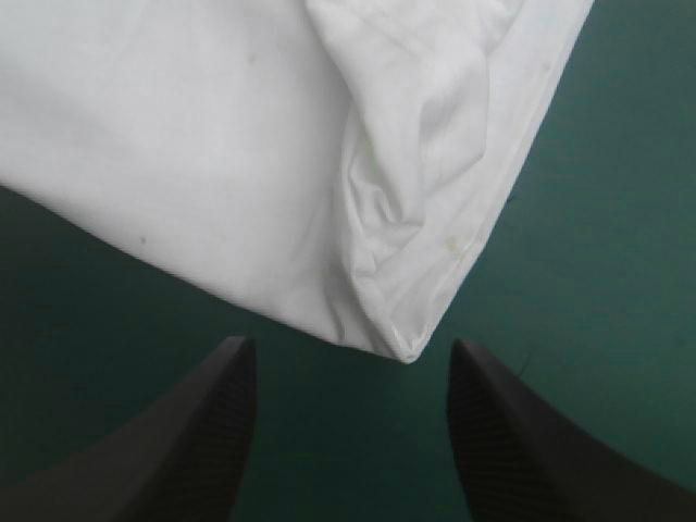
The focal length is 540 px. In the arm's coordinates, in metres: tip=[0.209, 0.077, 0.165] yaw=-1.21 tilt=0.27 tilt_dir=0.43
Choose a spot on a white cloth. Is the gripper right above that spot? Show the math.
White cloth: pixel (310, 158)
Spot straight below the gripper: (354, 300)
Offset right in the picture ~ -0.018 m
Offset up in the picture ~ 0.054 m
Picture right, in the arm's axes = (cos(yaw), sin(yaw)) = (cos(-1.21), sin(-1.21)) = (0.353, -0.936)
Picture up, in the arm's axes = (-sin(yaw), cos(yaw)) = (0.936, 0.353)
Move = offset right * picture right + offset up * picture up = -0.018 * (0.353, -0.936) + 0.054 * (0.936, 0.353) = (0.044, 0.036) m
New position = tip + move = (0.209, 0.077) + (0.044, 0.036) = (0.253, 0.113) m
Distance to move = sqrt(0.044**2 + 0.036**2) = 0.057 m
Lined up (within 0.02 m)? 0.057 >= 0.02, so no
